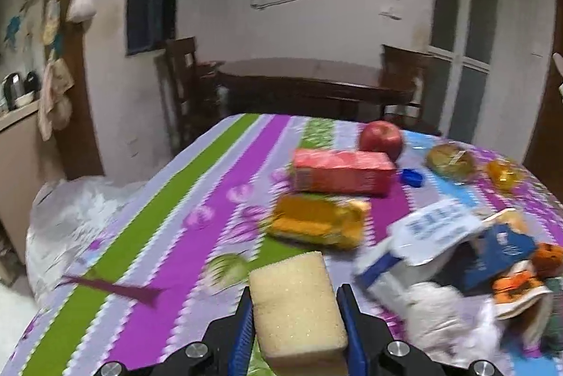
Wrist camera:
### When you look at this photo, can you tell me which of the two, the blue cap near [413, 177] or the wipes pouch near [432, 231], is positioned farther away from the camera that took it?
blue cap

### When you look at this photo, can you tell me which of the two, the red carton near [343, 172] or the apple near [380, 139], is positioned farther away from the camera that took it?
apple

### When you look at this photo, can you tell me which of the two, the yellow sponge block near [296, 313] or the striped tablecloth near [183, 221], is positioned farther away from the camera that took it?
striped tablecloth

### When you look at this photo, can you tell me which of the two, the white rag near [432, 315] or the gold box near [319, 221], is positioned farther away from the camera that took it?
gold box

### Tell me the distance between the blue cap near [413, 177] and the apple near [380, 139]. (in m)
0.079

